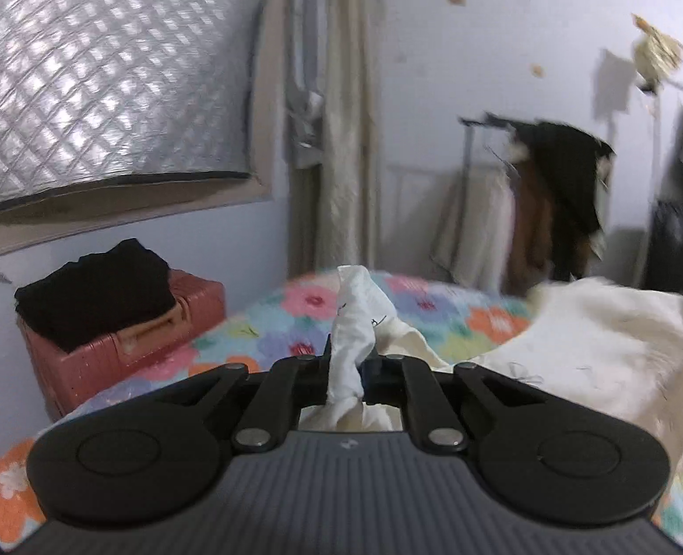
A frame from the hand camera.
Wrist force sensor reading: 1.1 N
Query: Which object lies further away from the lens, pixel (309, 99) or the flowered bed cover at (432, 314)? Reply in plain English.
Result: I'd go with pixel (309, 99).
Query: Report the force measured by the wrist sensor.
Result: 1.1 N
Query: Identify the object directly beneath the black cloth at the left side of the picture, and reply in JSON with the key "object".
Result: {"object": "red suitcase"}
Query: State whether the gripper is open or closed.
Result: The gripper is closed on the fabric between its fingers.
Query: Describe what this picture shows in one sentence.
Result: A black two-fingered gripper holds up part of a cream cloth over a bed with a floral cover, in a room with a suitcase, a covered window and clothes hanging on a rack.
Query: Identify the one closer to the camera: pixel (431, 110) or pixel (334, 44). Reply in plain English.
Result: Pixel (334, 44) is closest.
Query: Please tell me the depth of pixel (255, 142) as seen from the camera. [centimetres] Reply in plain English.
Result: About 109.5 centimeters from the camera.
